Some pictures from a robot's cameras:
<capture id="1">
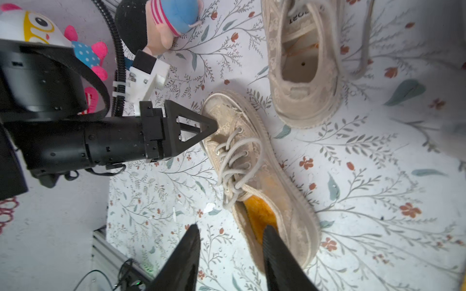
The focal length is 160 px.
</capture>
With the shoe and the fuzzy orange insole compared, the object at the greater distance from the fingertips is the fuzzy orange insole.
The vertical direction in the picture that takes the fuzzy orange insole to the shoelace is up.
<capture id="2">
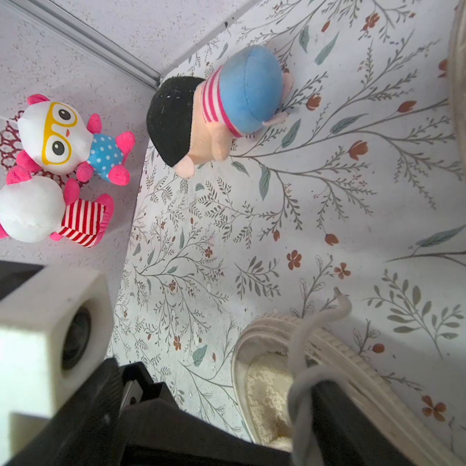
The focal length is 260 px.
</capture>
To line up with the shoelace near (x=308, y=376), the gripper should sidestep right.
